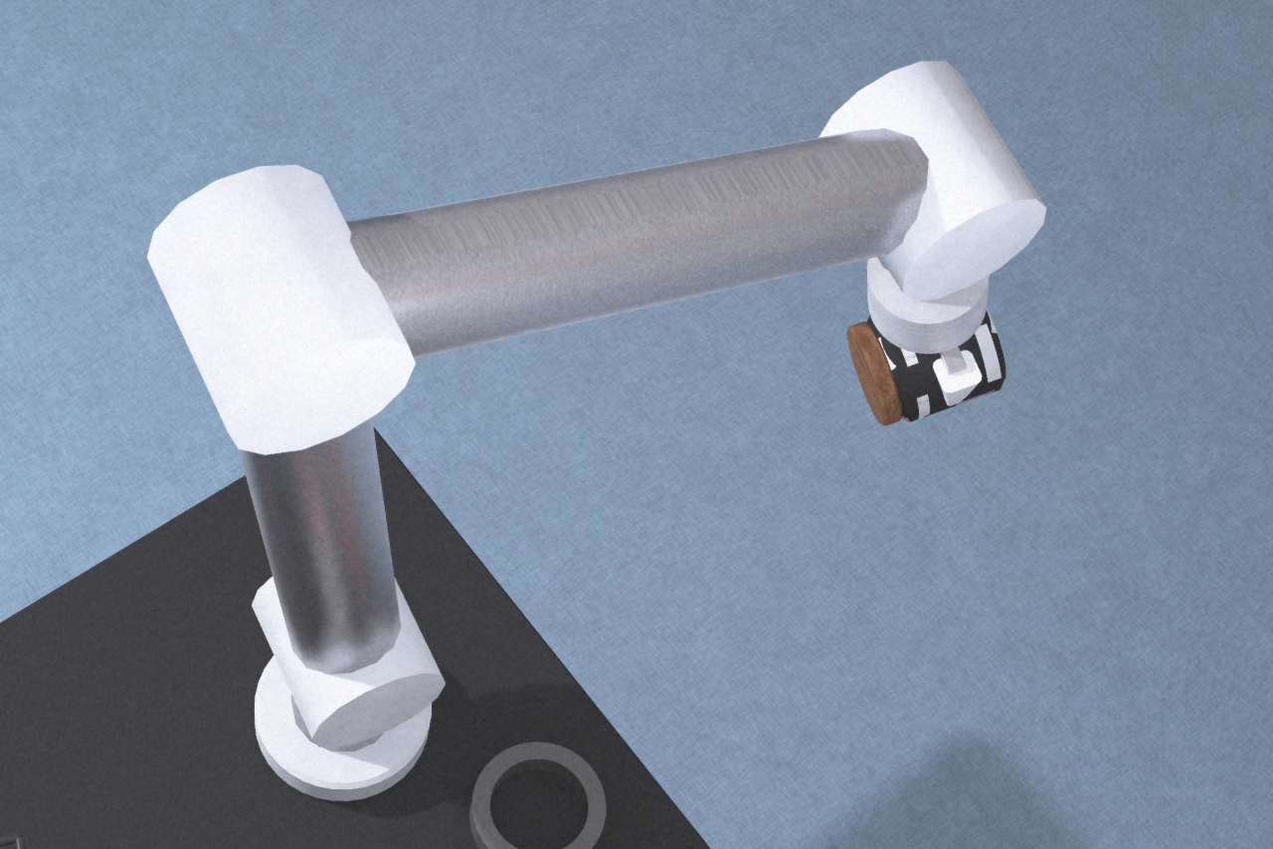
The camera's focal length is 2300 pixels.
real distance pixel [316, 795] to pixel [595, 118] (metres) = 1.32
pixel [595, 118] depth from viewpoint (metres) = 2.88
viewer distance to pixel [1126, 178] (metres) = 2.95
pixel [543, 756] or pixel [603, 698] farther away = pixel [603, 698]
3D distance between pixel [422, 320] and pixel [1126, 178] (metres) = 1.91
spatial distance pixel [438, 14] to pixel [543, 756] (metres) = 1.39
farther item, pixel [422, 320] vs pixel [438, 14] = pixel [438, 14]
